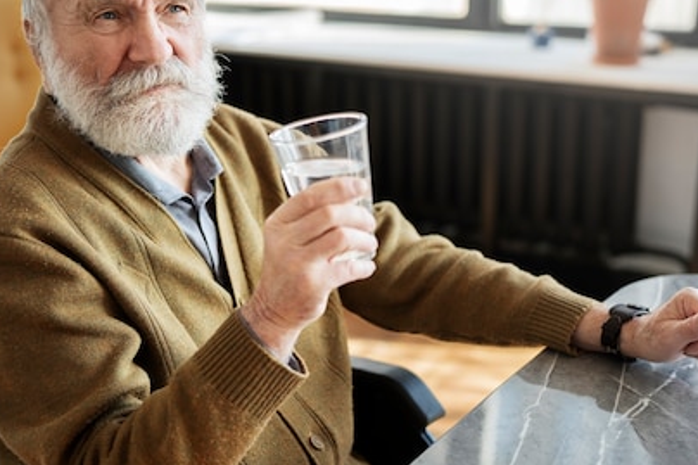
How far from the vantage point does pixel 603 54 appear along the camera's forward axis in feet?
10.6

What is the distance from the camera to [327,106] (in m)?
3.94

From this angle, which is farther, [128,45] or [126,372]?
[128,45]

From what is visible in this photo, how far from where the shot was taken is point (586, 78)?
3.12 metres

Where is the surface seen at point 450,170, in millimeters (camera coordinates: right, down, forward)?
(389, -240, 3874)

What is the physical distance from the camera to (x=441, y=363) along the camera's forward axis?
3.08m

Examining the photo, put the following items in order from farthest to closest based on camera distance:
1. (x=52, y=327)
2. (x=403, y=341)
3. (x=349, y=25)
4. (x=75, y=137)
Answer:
1. (x=349, y=25)
2. (x=403, y=341)
3. (x=75, y=137)
4. (x=52, y=327)

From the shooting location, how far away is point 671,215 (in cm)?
357

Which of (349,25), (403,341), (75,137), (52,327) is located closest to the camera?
(52,327)

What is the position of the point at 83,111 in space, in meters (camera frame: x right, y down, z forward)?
(-0.33, -0.15, 1.27)

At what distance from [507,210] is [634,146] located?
544 millimetres

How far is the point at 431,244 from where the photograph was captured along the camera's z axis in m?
1.51

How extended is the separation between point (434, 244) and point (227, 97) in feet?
9.51

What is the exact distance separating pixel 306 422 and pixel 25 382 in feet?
1.25

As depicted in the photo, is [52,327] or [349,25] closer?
[52,327]

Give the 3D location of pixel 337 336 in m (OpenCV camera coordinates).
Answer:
(-0.02, 0.15, 1.42)

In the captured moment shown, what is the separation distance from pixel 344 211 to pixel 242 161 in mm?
559

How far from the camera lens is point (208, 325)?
127cm

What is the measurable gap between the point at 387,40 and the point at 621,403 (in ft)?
9.57

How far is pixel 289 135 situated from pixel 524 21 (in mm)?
3085

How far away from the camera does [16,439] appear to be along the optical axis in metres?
1.08

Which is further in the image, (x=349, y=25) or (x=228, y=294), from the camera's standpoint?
(x=349, y=25)

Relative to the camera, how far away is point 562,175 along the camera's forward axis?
3.59 m
